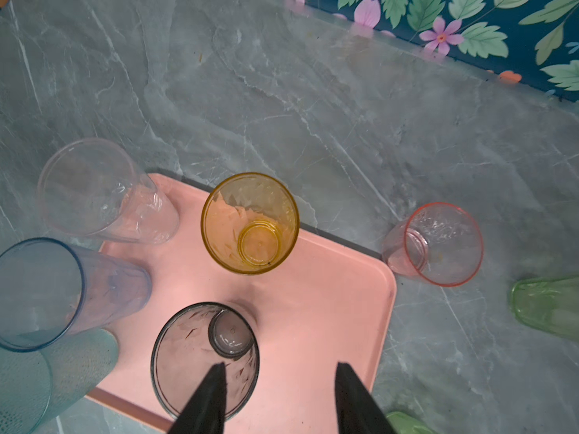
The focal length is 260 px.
closer to TCP (the translucent pink plastic tumbler near <419, 243>/the salmon-pink tray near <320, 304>):
the salmon-pink tray
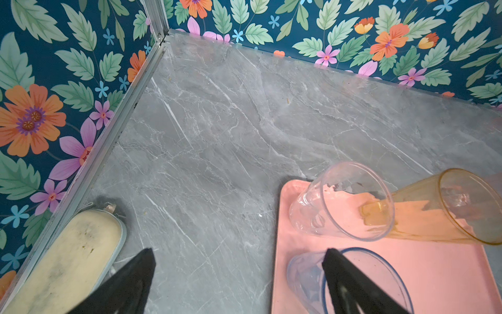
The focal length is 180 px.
closer to TCP (the tray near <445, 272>/the beige oblong dish near <68, 273>):
the beige oblong dish
